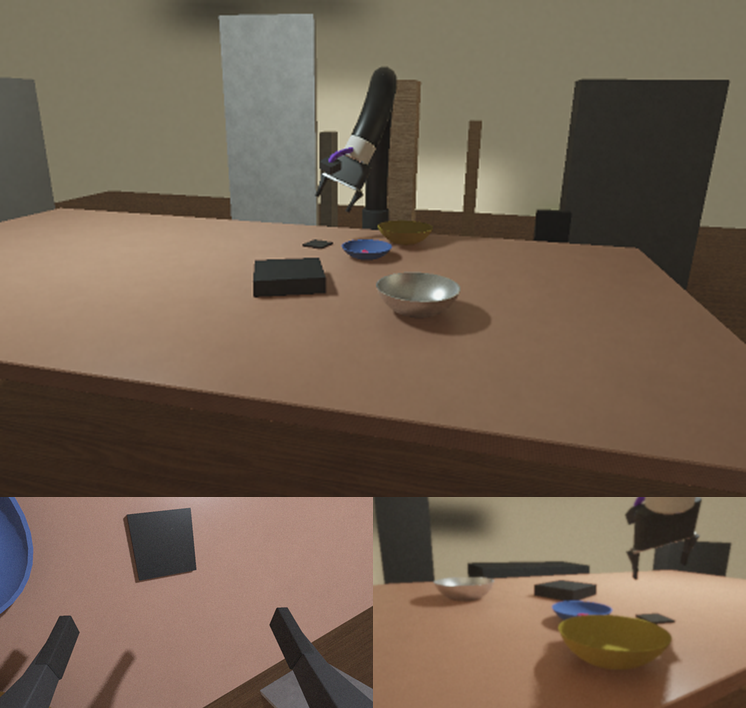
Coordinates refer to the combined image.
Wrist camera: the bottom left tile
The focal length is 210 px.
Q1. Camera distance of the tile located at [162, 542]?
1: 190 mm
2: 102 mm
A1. 1

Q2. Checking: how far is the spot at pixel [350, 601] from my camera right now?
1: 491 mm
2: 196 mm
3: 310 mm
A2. 3

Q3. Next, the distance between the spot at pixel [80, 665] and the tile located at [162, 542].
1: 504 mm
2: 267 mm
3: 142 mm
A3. 3

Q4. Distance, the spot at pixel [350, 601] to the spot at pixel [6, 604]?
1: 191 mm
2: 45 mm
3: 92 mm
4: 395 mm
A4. 4

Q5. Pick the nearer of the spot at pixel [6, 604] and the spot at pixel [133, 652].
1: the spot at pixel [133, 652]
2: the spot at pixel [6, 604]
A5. 2

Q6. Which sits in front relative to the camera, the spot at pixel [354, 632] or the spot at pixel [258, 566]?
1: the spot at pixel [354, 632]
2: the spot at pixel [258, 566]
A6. 2

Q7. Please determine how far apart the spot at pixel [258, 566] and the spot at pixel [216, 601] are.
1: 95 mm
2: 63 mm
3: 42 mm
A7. 2

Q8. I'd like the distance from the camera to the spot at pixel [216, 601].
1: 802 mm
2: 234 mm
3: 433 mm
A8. 2

